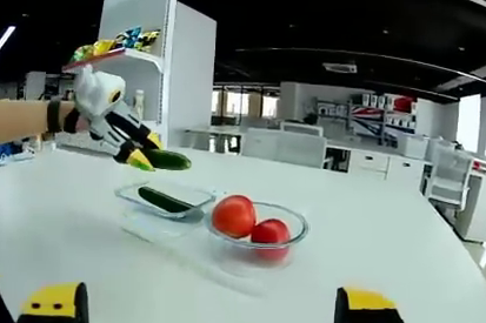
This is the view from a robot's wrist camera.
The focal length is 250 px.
[request] From this view, does the red tomato at (x=234, y=216) appear narrower than 0.14 meters?
A: Yes
B: No
[reply] A: Yes
[request] right or left: to end up in the horizontal centre of the frame, which way does the cucumber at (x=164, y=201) move?
A: left
B: right
[reply] B: right
[request] Could you work out how the cucumber at (x=164, y=201) must move to reach the red tomato at (x=234, y=216), in terms of the camera's left/right, up/down and forward/back?
A: 0.14 meters right; 0.00 meters down; 0.15 meters back
B: 0.14 meters left; 0.00 meters down; 0.15 meters back
[reply] A: 0.14 meters right; 0.00 meters down; 0.15 meters back
